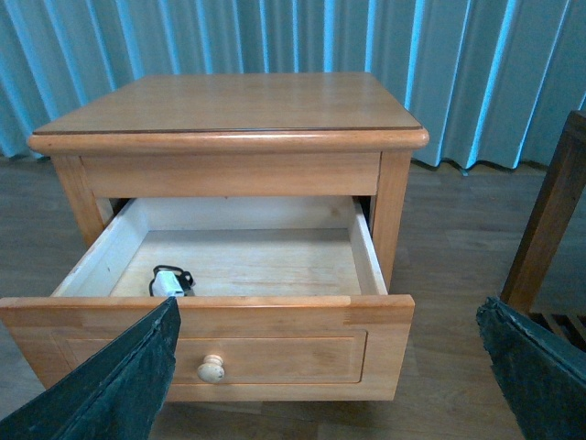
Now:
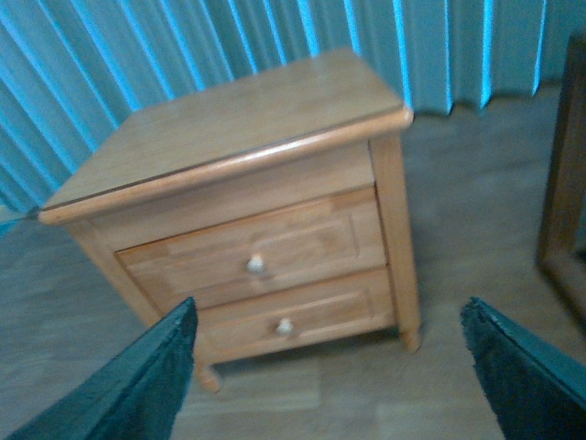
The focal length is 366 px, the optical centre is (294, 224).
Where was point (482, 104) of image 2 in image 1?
[466, 167]
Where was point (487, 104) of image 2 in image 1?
[471, 168]
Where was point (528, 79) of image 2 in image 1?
[511, 155]
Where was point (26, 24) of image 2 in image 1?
out of view
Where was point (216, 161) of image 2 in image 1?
[231, 132]
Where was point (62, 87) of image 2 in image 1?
[68, 38]
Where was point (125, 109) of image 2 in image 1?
[128, 74]
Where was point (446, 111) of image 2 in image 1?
[434, 164]
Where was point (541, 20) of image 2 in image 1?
[532, 107]
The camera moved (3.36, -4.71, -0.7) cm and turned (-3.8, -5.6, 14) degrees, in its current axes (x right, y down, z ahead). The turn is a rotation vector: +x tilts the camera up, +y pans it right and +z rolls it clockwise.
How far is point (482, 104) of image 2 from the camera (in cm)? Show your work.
Same point in image 1: (466, 167)
Lens distortion: small
Corrected for the turn = (466, 167) rotated by (3.8, 5.6, -14) degrees = (491, 91)
Shift in y = 91 − 104 = -13 px
Pixels from centre = 91 − 224 = -133 px
Depth = (focal length × move down − pixels from centre × move ahead) ÷ shift = (366 × (-4.71) − (-133) × (-0.7)) ÷ (-13) = (-1723.86 − 93.1) ÷ (-13) = -1816.96 ÷ (-13) = 139.8 cm
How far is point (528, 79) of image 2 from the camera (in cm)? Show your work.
Same point in image 1: (511, 155)
Lens distortion: small
Corrected for the turn = (511, 155) rotated by (3.8, 5.6, -14) degrees = (538, 65)
Shift in y = 65 − 79 = -14 px
Pixels from centre = 65 − 224 = -159 px
Depth = (focal length × move down − pixels from centre × move ahead) ÷ shift = (366 × (-4.71) − (-159) × (-0.7)) ÷ (-14) = (-1723.86 − 111.3) ÷ (-14) = -1835.16 ÷ (-14) = 131.1 cm
